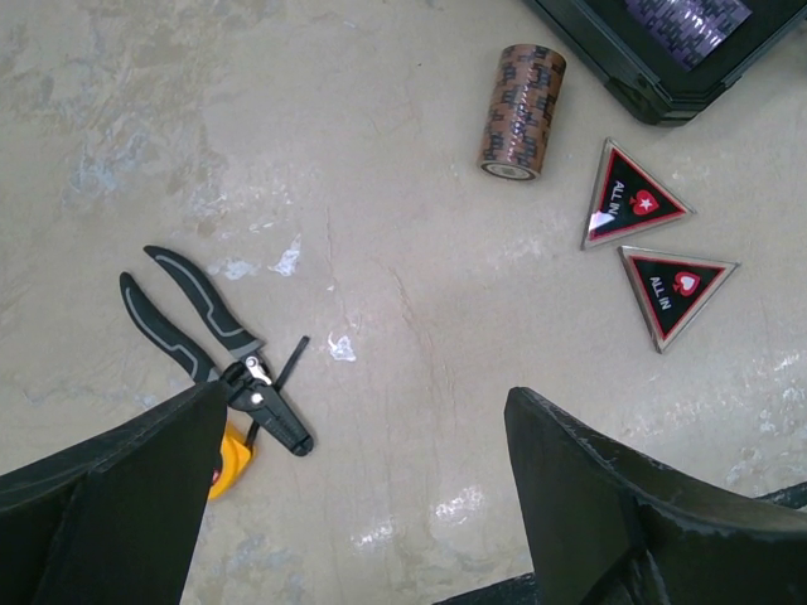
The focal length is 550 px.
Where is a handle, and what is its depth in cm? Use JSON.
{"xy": [230, 333], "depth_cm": 36.3}
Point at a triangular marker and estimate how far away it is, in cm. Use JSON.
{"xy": [676, 280], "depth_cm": 33.0}
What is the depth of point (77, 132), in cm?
38.3
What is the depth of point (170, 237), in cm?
37.7
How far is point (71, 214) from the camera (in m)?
0.39
